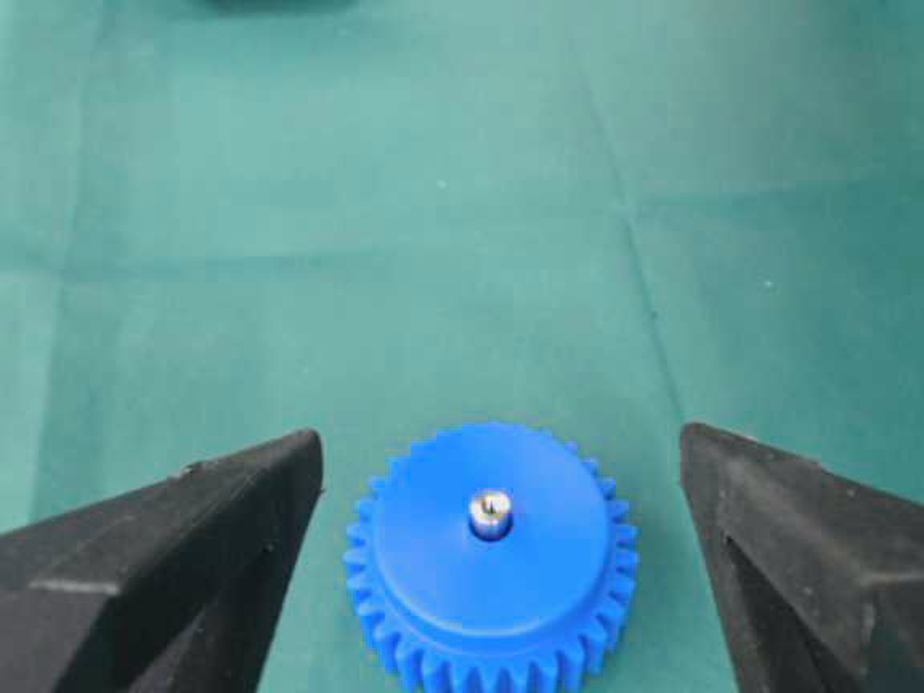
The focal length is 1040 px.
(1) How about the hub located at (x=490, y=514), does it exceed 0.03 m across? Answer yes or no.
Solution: No
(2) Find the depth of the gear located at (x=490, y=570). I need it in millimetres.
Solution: Approx. 284 mm
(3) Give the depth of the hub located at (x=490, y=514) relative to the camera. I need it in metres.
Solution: Approx. 0.290 m
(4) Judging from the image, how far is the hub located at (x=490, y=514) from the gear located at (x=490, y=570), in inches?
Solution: Approx. 0.6 in
